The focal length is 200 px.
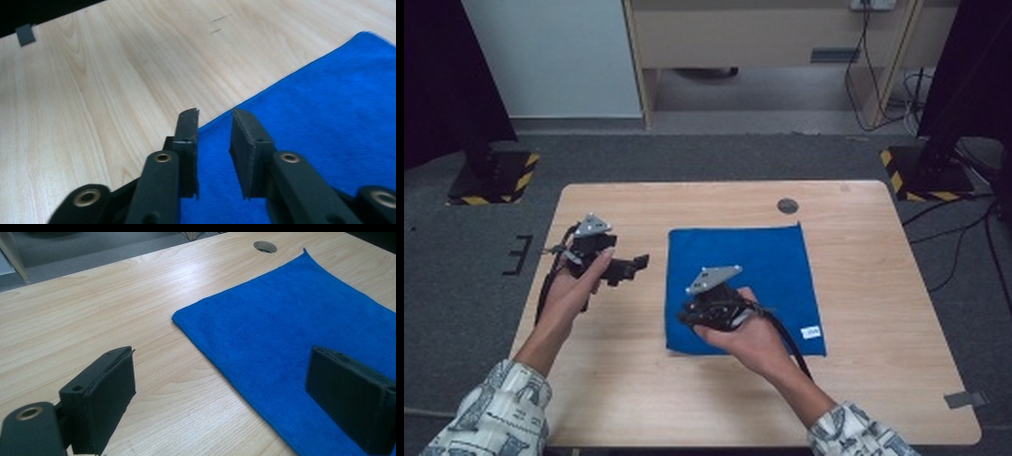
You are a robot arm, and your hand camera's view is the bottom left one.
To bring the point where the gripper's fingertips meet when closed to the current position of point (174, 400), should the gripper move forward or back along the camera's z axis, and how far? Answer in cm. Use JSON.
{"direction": "forward", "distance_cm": 8.6}

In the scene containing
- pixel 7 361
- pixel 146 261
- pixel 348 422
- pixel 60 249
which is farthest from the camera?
pixel 60 249

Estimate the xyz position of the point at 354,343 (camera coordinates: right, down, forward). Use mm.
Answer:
(207, -1, 267)

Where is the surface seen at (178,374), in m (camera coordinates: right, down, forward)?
(-0.021, 0.032, 0.217)

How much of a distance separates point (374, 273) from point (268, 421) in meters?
0.397

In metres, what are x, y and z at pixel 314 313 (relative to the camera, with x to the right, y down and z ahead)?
(0.171, -0.045, 0.297)

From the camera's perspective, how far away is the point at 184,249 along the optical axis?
0.375 meters

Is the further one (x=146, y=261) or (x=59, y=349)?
(x=146, y=261)

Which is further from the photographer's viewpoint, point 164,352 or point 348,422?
point 164,352

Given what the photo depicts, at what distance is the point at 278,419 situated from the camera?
7.72 inches

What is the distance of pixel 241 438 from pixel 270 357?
0.101m

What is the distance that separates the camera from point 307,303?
0.309 m

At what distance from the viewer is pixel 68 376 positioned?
8.05 inches

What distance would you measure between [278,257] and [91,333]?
355 millimetres

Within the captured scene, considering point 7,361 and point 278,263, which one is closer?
point 7,361

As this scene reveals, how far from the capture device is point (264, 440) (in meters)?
0.184

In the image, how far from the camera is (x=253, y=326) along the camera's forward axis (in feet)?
0.882

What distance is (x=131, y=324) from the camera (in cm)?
25.4

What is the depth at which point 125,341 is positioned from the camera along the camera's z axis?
237mm

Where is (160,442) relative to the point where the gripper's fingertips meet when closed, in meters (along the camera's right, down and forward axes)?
(-0.043, 0.078, 0.062)

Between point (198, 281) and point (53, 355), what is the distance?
0.713 ft

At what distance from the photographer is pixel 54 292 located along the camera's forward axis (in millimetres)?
276

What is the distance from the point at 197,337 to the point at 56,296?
0.660 ft

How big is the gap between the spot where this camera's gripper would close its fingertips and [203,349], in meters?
0.125

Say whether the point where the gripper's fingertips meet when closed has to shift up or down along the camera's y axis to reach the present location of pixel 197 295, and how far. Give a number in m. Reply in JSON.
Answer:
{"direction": "up", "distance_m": 0.080}

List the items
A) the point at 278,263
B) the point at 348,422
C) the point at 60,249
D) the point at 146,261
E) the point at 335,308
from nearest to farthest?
1. the point at 348,422
2. the point at 335,308
3. the point at 146,261
4. the point at 278,263
5. the point at 60,249

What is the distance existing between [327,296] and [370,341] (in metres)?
0.093
